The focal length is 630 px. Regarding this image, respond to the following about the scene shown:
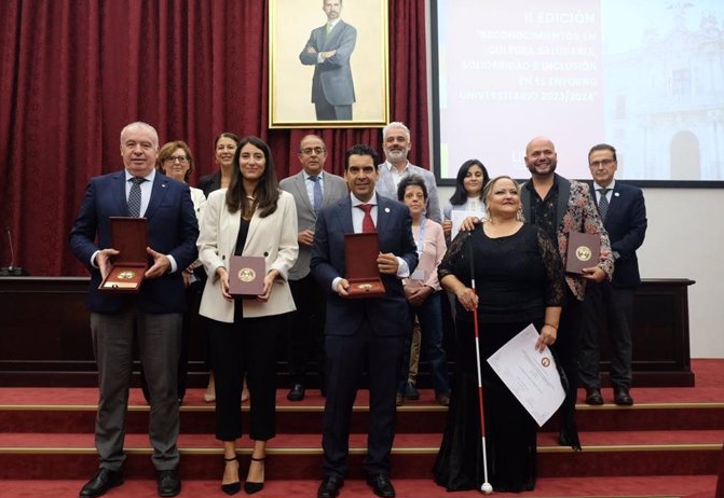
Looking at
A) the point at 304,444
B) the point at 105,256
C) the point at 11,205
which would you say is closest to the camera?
the point at 105,256

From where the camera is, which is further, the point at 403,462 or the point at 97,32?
the point at 97,32

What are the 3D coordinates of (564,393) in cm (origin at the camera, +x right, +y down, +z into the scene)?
(94, 67, 294)

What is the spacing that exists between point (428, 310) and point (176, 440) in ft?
5.07

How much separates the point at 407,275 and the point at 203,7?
4.06 m

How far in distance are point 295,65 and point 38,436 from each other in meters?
3.73

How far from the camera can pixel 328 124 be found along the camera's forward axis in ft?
18.7

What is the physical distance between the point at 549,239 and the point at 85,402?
9.14ft

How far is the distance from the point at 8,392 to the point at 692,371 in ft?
15.7

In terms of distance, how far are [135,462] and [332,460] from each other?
102 cm

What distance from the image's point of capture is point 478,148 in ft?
19.3

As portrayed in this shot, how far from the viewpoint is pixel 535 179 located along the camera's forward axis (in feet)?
11.0

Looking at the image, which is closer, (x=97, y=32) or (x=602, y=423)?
(x=602, y=423)

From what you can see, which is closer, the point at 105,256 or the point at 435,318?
the point at 105,256

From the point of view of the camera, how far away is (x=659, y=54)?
5945 millimetres

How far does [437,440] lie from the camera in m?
3.39

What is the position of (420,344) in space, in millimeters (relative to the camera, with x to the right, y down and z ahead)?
(372, 609, 4031)

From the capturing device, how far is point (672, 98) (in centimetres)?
594

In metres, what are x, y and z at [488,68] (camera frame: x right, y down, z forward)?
(1.18, -1.69, 5.91)

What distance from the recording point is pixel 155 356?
284 centimetres

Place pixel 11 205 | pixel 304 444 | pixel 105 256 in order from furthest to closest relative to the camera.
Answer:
1. pixel 11 205
2. pixel 304 444
3. pixel 105 256

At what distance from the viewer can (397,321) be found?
2867 mm

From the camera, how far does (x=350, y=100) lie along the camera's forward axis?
226 inches
